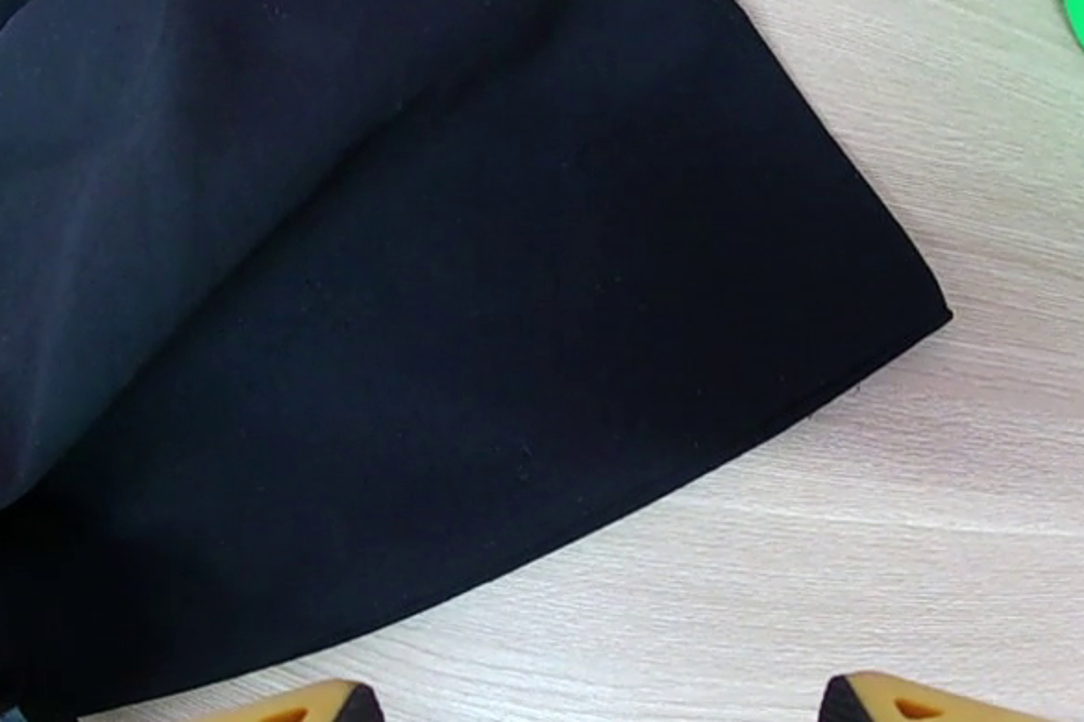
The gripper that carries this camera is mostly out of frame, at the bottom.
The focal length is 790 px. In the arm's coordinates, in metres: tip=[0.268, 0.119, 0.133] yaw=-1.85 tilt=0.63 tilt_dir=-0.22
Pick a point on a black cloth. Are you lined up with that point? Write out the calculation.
Black cloth: pixel (356, 223)
Where the gripper would land, going straight down: (618, 573)
Gap right in the image ~ -0.077 m
Gap up in the image ~ 0.103 m
Image right, in the arm's axes = (cos(yaw), sin(yaw)) = (cos(-1.85), sin(-1.85)) = (-0.276, -0.961)
Image up, in the arm's axes = (-sin(yaw), cos(yaw)) = (0.961, -0.276)
Move = gap right * image right + gap up * image up = -0.077 * (-0.276, -0.961) + 0.103 * (0.961, -0.276) = (0.120, 0.046) m
New position = tip + move = (0.268, 0.119) + (0.120, 0.046) = (0.388, 0.165) m
Distance to move = sqrt(0.120**2 + 0.046**2) = 0.129 m
Lined up (within 0.02 m)? 0.129 >= 0.02, so no
